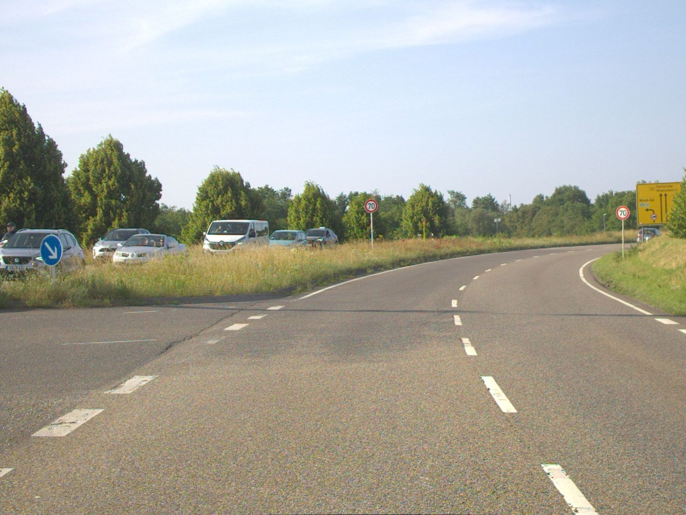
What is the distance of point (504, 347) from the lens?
19.6 m

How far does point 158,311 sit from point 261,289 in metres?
6.34

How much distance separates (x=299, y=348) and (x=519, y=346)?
118 inches

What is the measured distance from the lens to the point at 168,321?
2430cm

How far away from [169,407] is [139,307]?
15.1m

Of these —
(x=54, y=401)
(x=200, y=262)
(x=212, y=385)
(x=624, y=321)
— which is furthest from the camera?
(x=200, y=262)

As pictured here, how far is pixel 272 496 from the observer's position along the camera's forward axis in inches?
335

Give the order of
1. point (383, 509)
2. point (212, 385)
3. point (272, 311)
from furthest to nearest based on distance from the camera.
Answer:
point (272, 311) → point (212, 385) → point (383, 509)

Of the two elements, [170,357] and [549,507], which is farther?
[170,357]

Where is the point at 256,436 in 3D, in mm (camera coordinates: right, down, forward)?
(-645, 1321, 10931)

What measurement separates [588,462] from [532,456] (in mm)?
420

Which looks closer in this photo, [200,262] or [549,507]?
[549,507]

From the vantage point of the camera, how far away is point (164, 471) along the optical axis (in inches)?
370

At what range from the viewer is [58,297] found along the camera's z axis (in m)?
27.8

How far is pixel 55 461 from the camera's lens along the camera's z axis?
9.80m

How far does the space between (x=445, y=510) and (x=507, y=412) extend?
4512mm

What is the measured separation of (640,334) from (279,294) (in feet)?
40.2

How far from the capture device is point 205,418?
12.0 metres

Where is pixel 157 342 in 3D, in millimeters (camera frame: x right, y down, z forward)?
(-2494, 1138, 19797)

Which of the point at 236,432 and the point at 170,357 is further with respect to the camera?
the point at 170,357

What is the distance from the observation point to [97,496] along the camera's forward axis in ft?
28.0

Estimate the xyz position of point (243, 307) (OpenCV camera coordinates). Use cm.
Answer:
(-194, 96, 2873)

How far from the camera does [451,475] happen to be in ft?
30.5
